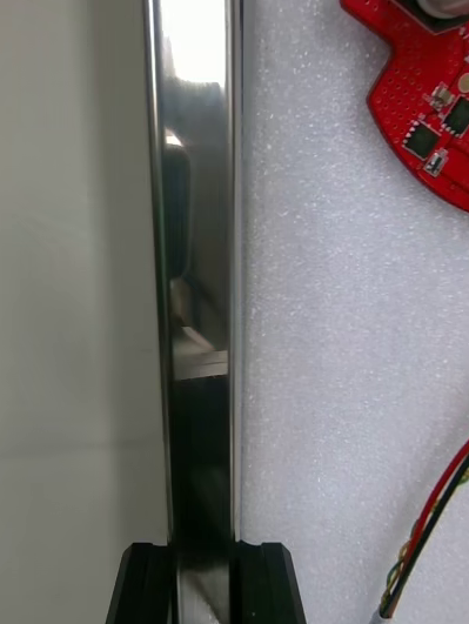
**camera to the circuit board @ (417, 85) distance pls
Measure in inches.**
About 4.5 in

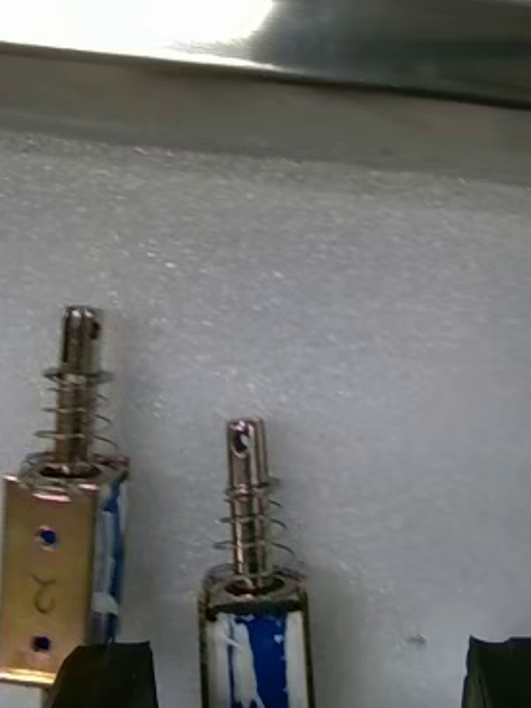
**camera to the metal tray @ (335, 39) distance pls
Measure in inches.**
About 3.2 in

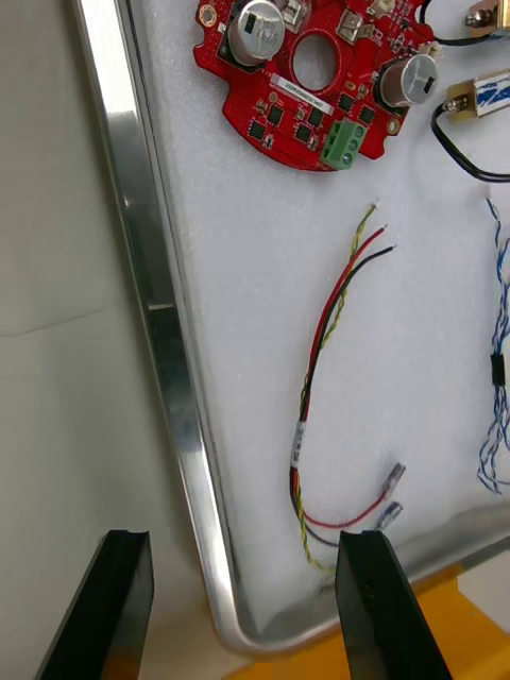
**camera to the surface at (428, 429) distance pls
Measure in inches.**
About 9.2 in

